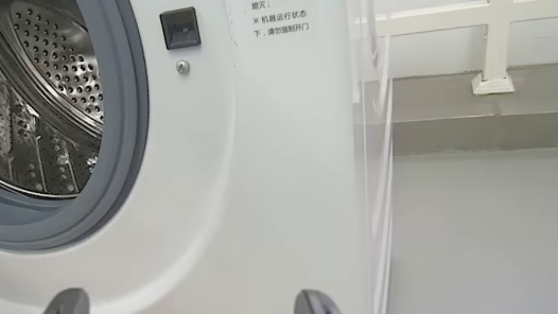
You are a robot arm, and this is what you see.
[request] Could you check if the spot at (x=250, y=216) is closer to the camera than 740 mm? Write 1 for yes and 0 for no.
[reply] 1
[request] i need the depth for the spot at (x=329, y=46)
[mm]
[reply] The camera is 283 mm from the spot at (x=329, y=46).
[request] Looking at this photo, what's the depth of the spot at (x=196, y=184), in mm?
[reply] Looks like 355 mm.
